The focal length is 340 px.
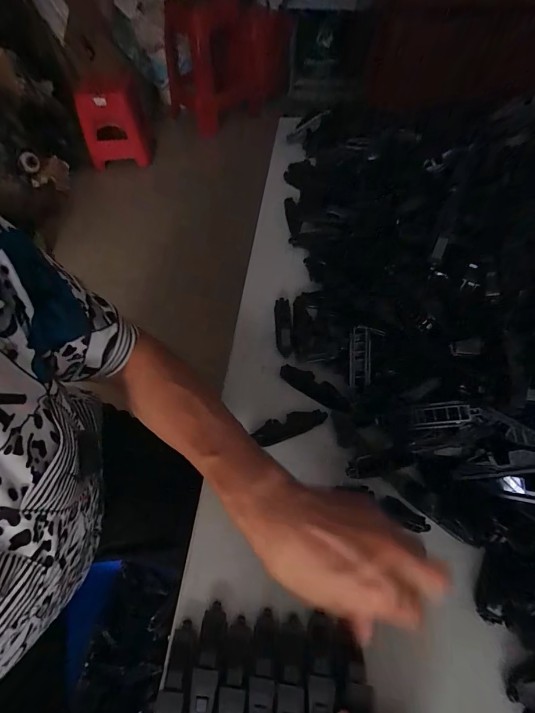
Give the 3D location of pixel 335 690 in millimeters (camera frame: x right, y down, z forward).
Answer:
(45, 219, 211)

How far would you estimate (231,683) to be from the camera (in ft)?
0.701

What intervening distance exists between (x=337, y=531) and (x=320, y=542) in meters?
0.012

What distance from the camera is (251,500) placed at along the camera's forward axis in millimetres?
218

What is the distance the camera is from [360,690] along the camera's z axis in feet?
0.691

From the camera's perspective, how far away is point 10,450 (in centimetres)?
18.3

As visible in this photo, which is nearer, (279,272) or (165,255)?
(165,255)

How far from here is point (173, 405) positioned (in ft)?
0.897

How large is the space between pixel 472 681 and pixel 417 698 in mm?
46

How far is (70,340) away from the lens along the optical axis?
246 millimetres

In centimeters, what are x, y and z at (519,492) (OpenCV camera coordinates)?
(18.8, 10.3, 25.9)

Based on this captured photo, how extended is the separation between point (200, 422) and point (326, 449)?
14.0 cm

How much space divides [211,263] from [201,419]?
205 mm

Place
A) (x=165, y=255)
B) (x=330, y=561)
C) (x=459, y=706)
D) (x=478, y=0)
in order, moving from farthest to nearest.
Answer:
(x=478, y=0) → (x=165, y=255) → (x=459, y=706) → (x=330, y=561)

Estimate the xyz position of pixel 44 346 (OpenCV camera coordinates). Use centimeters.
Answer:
(-15.4, -0.6, 23.1)

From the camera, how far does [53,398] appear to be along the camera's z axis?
0.738 ft

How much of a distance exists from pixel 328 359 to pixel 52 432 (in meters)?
0.256

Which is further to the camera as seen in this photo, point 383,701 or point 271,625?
point 271,625

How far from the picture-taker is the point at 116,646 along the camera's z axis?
567 millimetres

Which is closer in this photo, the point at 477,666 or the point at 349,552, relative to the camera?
the point at 349,552

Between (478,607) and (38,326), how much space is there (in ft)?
1.233

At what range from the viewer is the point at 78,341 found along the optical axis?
252 mm

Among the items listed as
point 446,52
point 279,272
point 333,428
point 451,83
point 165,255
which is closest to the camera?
point 333,428
